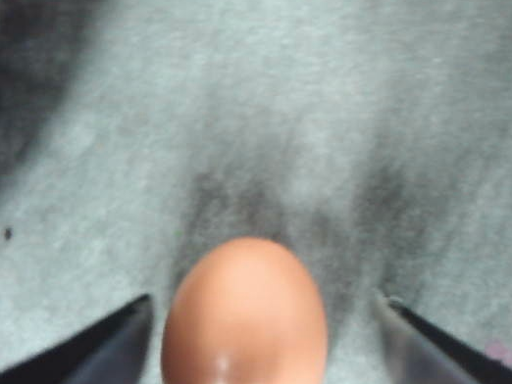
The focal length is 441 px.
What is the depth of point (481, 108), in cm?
12.9
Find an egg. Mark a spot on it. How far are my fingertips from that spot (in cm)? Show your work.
Where the fingertips would meet: at (272, 305), depth ≈ 13.4 cm
Egg: at (243, 339), depth ≈ 10.3 cm
Ahead = object depth - fingertip depth = 10.3 - 13.4 = -3.1 cm
Right of the fingertips ≈ -0.7 cm
Down from the fingertips ≈ 0.2 cm
Distance = √(ahead² + right² + down²) = √((-3.1)² + (-0.7)² + 0.2²) = 3.2 cm
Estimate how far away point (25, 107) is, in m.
0.143
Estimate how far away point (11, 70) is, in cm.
14.3
